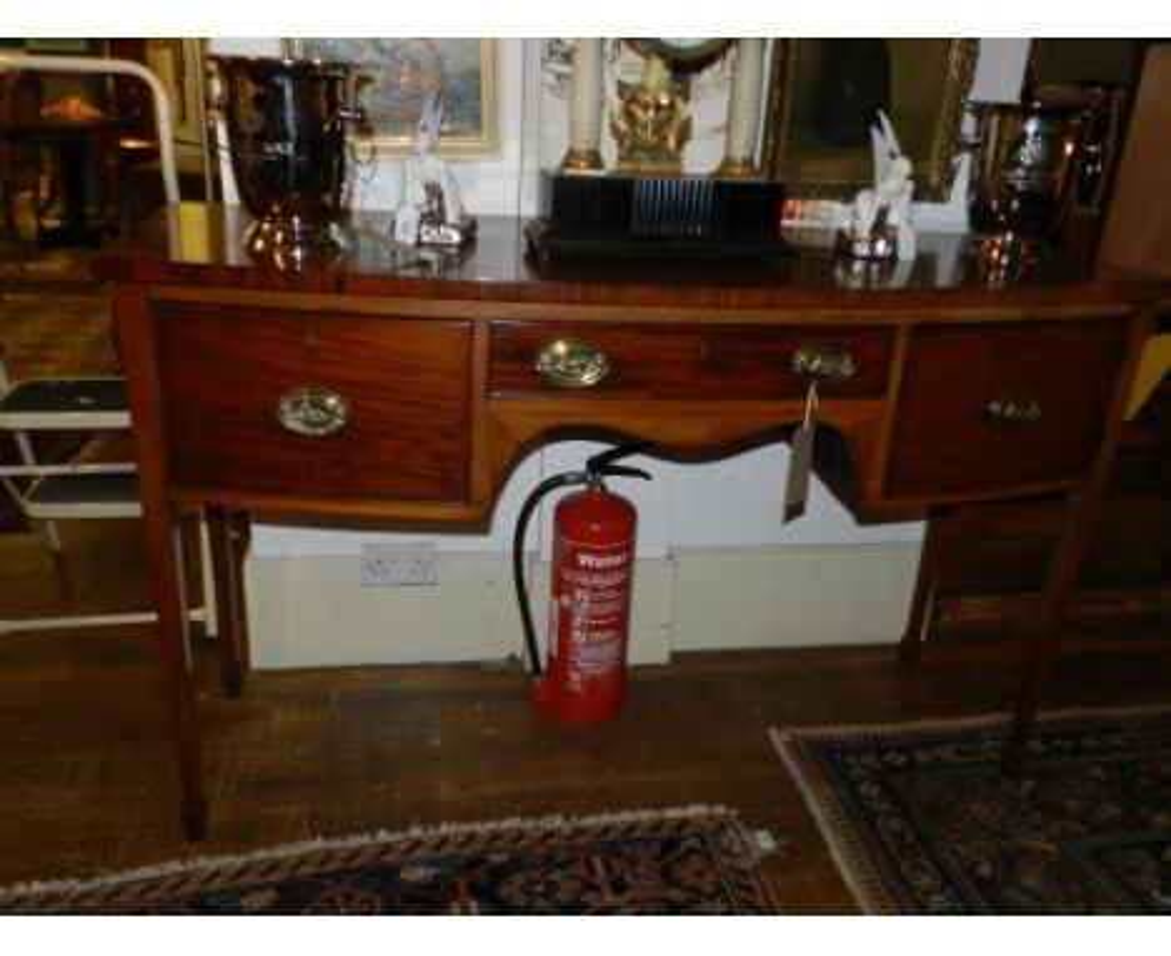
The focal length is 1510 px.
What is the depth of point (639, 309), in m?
2.217
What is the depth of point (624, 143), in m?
2.583
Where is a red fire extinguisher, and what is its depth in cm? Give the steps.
Location: (584, 591)
Edges: (574, 722), (594, 456)
Apparent span = √((594 - 574)² + (722 - 456)²) = 267 px
True span ≈ 50.0 cm
Depth = focal length · true span / apparent span = 1510 · 50.0 / 267 = 282.8 cm
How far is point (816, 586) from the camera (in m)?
3.219
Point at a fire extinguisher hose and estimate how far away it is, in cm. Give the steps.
Location: (531, 504)
Edges: (529, 671), (616, 446)
Apparent span = √((616 - 529)² + (671 - 446)²) = 241 px
True span ≈ 45.8 cm
Depth = focal length · true span / apparent span = 1510 · 45.8 / 241 = 287.0 cm
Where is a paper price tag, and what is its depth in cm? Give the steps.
Location: (801, 459)
Edges: (791, 519), (814, 381)
Apparent span = √((814 - 791)² + (519 - 381)²) = 140 px
True span ≈ 21.6 cm
Depth = focal length · true span / apparent span = 1510 · 21.6 / 140 = 233.0 cm
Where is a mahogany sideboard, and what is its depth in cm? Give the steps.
Location: (609, 364)
Edges: (128, 394), (1127, 379)
Apparent span = √((1127 - 128)² + (394 - 379)²) = 999 px
True span ≈ 150.3 cm
Depth = focal length · true span / apparent span = 1510 · 150.3 / 999 = 227.2 cm
